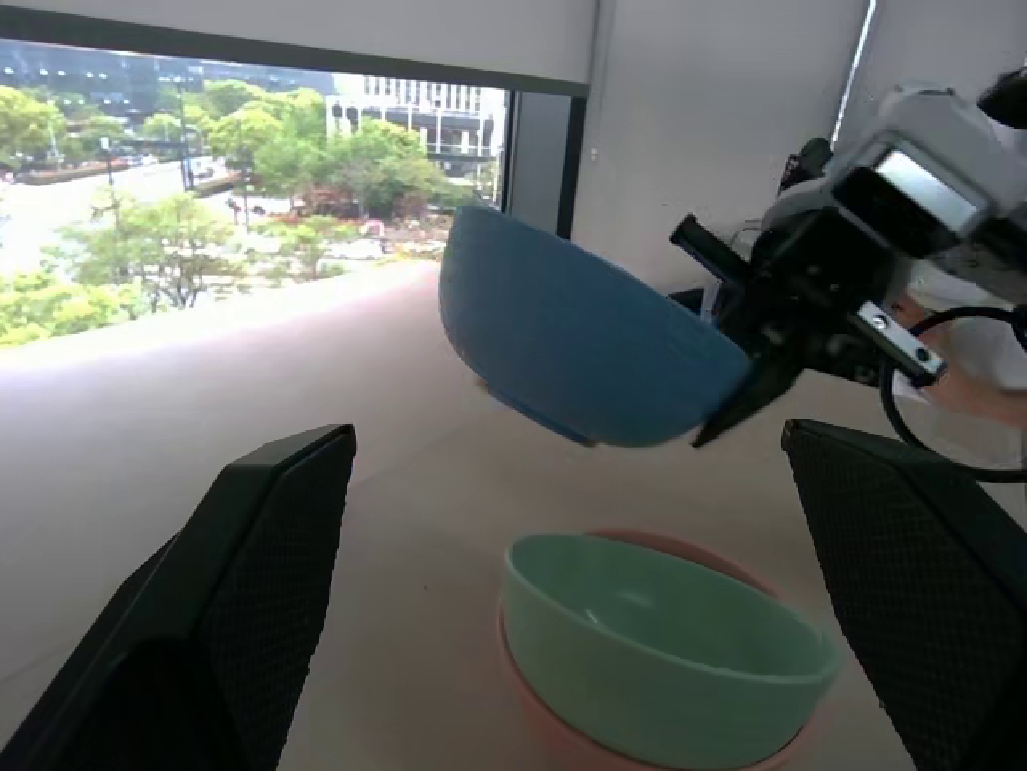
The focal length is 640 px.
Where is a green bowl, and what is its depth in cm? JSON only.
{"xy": [671, 662], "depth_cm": 19.7}
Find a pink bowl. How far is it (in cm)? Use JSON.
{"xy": [568, 746], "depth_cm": 22.2}
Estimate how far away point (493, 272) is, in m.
0.20
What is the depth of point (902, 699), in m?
0.07
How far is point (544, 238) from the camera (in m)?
0.18
